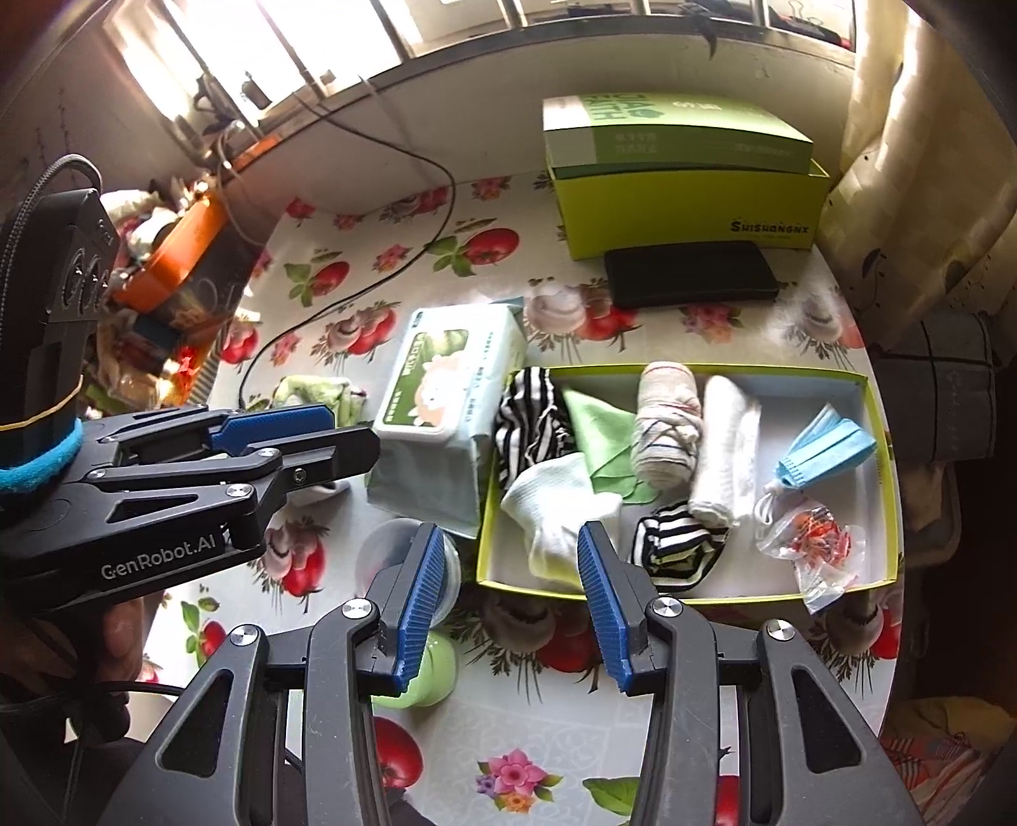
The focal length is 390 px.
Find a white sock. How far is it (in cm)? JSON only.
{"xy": [559, 515], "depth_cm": 22.2}
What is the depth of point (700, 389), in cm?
24.8
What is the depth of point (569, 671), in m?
0.219
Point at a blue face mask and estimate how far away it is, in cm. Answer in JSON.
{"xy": [825, 445], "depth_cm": 19.1}
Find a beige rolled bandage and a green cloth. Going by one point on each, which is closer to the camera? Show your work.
Beige rolled bandage: at (667, 426), depth ≈ 21.8 cm
Green cloth: at (597, 439), depth ≈ 25.8 cm
Comparison: 21.8 < 25.8
Closer: beige rolled bandage
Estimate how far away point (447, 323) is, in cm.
28.7
